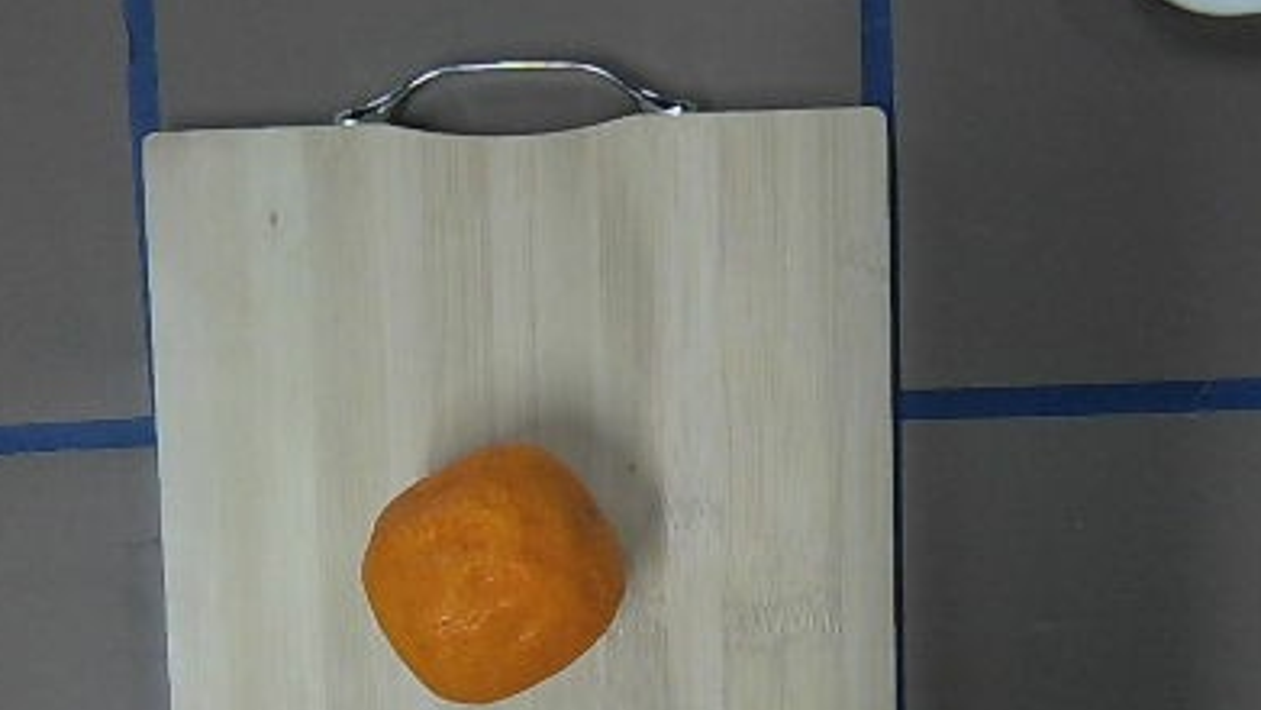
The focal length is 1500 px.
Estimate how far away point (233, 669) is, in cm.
50.5
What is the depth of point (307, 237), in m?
0.491
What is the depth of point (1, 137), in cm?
50.5
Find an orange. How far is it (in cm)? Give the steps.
Location: (495, 572)
Edge pixels: (391, 641), (597, 503)
Size in pixels = √((597 − 391)² + (641 − 503)²) = 248 px
True size ≈ 7.3 cm
Distance from the camera = focal length × true size / size in pixels = 1500 × 7.3 / 248 = 44.2 cm
